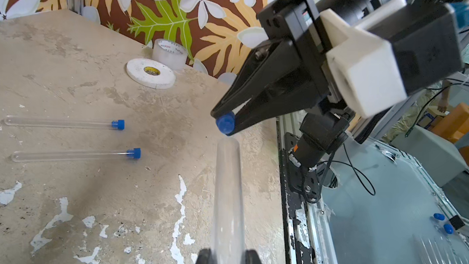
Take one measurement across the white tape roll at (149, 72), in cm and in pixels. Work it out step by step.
Real size ≈ 11.9 cm
Edge pixels: (126, 66), (174, 80)
Apparent size = √((174 - 126)² + (80 - 66)²) = 50 px
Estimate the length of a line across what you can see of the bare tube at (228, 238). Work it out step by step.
Real size ≈ 1.3 cm
Edge pixels: (213, 239), (244, 238)
Apparent size = √((244 - 213)² + (239 - 238)²) = 31 px
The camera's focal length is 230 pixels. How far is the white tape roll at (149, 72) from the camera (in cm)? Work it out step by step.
Depth = focal length × real size / apparent size = 230 × 11.9 / 50 = 54.7 cm
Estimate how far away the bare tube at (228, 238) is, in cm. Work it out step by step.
Depth = focal length × real size / apparent size = 230 × 1.3 / 31 = 9.6 cm
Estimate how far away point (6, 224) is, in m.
0.249
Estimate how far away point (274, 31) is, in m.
0.180
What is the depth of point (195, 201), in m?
0.365
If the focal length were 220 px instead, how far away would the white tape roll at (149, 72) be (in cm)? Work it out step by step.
Depth = focal length × real size / apparent size = 220 × 11.9 / 50 = 52.4 cm
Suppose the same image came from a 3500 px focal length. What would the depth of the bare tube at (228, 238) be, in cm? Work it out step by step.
Depth = focal length × real size / apparent size = 3500 × 1.3 / 31 = 146.8 cm
